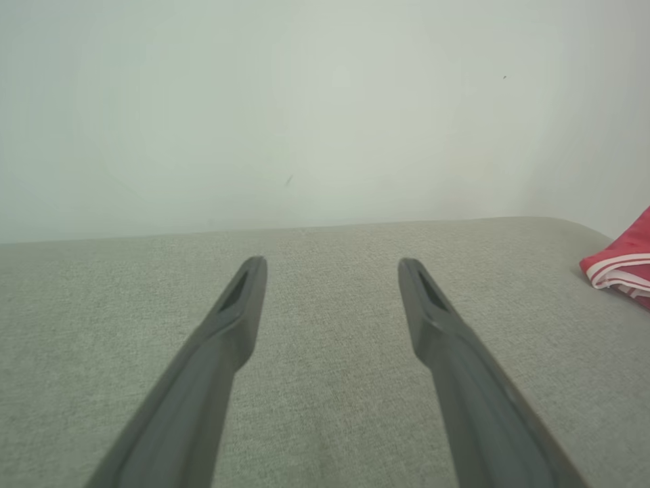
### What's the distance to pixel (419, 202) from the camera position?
65.1 cm

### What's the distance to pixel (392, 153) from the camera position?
57.9 cm

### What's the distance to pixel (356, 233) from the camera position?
37.6 cm

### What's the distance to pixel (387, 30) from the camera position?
48.7 cm

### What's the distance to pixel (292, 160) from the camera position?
51.7 cm

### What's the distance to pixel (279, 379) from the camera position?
17.8 cm

